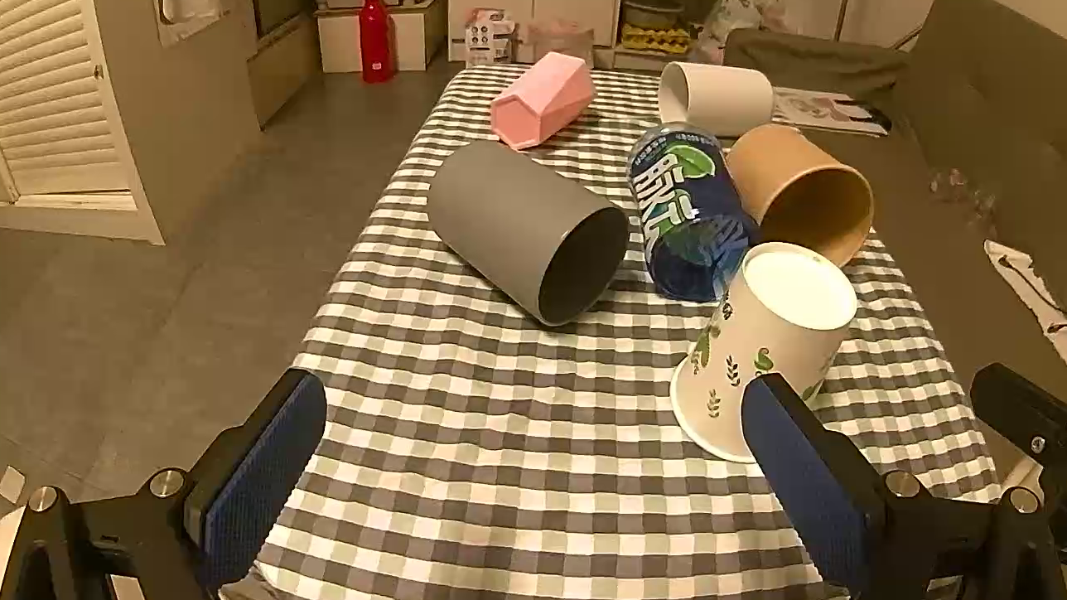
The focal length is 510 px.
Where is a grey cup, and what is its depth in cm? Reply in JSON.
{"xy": [548, 241], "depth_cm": 23.2}
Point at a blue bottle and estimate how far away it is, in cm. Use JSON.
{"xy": [700, 229], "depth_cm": 25.6}
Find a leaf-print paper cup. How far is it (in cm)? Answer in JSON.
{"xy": [788, 308], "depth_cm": 17.3}
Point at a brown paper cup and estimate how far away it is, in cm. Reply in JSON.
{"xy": [801, 196], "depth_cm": 34.7}
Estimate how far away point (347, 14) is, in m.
1.847
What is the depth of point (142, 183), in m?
0.953
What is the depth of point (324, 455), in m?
0.196
